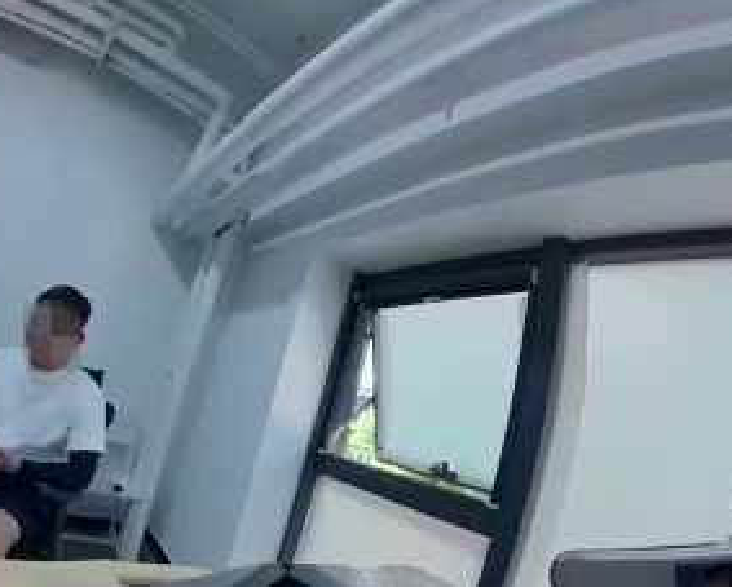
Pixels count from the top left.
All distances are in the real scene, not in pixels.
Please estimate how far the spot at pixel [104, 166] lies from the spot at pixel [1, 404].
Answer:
approx. 173.4 cm
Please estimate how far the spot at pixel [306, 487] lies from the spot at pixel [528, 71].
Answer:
approx. 165.2 cm
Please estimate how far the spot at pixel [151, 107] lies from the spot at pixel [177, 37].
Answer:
approx. 51.8 cm
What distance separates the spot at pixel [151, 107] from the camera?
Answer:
approx. 230.3 cm
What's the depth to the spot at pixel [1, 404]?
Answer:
approx. 82.0 cm
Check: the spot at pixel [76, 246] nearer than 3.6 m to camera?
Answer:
yes
